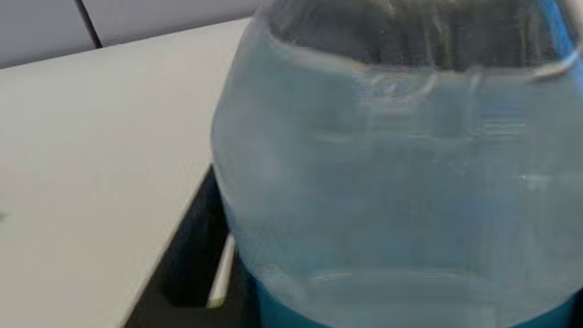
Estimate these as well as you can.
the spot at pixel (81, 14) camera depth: 36 centimetres.
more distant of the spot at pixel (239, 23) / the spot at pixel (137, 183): The spot at pixel (239, 23).
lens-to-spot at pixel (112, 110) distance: 32 centimetres.
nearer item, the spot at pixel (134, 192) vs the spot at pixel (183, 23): The spot at pixel (134, 192).
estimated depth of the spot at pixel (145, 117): 31 centimetres.
